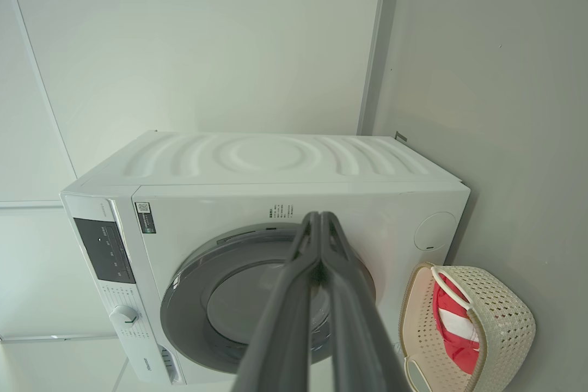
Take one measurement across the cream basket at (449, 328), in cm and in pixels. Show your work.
Physical size ≈ 28.0 cm
Opposite edges: (399, 325), (534, 335)
Apparent size = √((534 - 399)² + (335 - 325)²) = 135 px
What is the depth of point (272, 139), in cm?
80.2
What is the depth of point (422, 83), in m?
0.84
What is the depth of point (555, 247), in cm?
42.8
